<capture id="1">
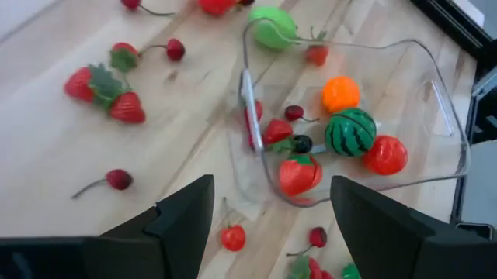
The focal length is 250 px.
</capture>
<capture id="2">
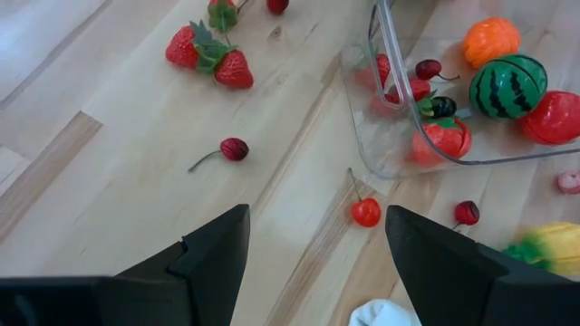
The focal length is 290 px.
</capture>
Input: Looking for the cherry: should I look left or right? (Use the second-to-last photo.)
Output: Left
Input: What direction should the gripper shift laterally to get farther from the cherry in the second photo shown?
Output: Left
